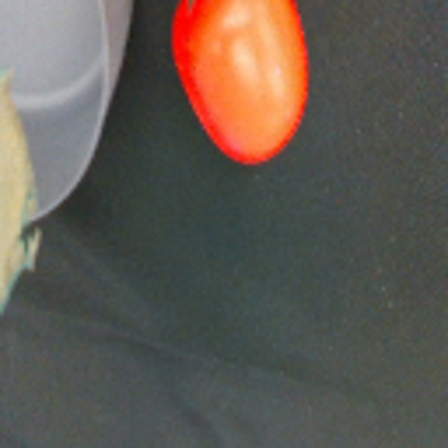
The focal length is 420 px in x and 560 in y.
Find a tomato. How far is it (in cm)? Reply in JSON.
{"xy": [243, 64], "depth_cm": 15.9}
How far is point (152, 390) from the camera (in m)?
0.30
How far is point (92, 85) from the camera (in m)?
0.20
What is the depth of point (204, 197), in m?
0.24
